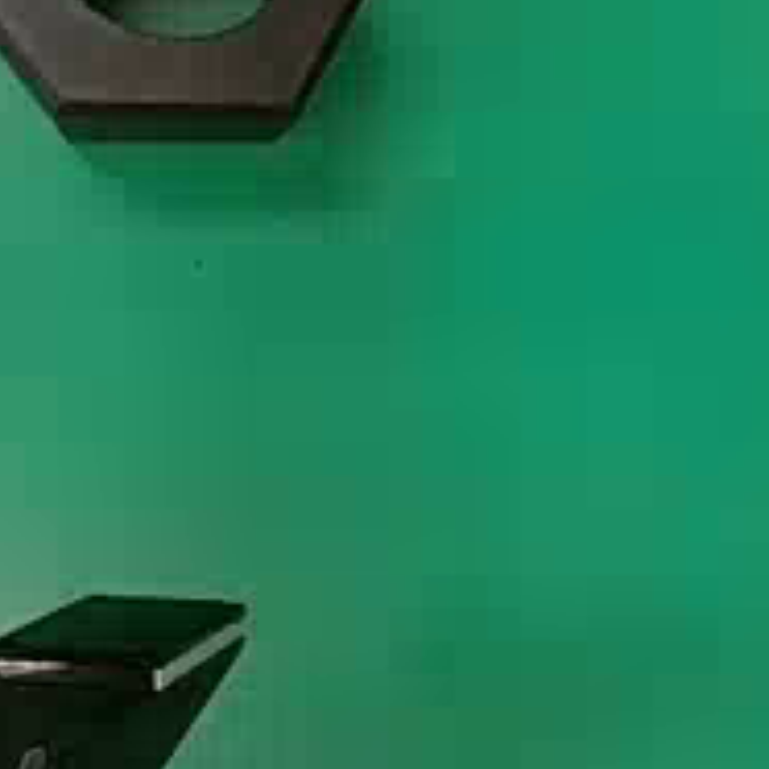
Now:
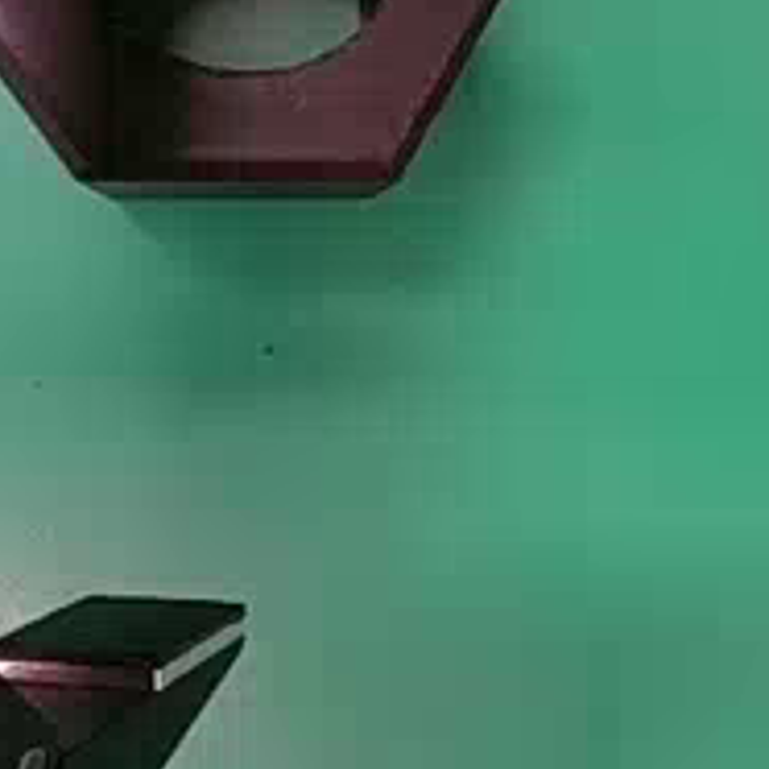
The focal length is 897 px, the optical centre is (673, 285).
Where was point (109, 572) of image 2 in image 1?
[70, 442]
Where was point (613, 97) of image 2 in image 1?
[476, 63]
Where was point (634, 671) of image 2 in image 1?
[506, 526]
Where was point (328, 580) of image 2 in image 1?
[250, 450]
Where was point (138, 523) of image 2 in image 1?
[92, 402]
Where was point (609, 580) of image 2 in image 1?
[483, 452]
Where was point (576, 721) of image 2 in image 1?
[459, 565]
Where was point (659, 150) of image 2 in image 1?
[515, 106]
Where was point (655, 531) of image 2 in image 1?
[520, 413]
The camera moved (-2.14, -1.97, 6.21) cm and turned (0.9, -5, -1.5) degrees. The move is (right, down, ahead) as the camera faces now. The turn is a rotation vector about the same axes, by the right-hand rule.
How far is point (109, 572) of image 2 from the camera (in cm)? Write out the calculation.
In image 1: (70, 442)
Lens distortion: too large to triangulate
Depth by eye ≈ 19.4 cm
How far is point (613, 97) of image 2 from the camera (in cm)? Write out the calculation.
In image 1: (476, 63)
Lens distortion: small
Without the rotation = (476, 63) rotated by (-0.9, 5, 1.5) degrees = (563, 77)
Shift in x = 563 - 613 = -50 px
Pixels from centre = 563 - 673 = -110 px
Depth = (focal length · move right - pixels from centre · move ahead) / shift = (897 · (-2.14) - (-110) · 6.21) / (-50) = (-1919.58 - (-683.1)) / (-50) = -1236.48 / (-50) = 24.7 cm
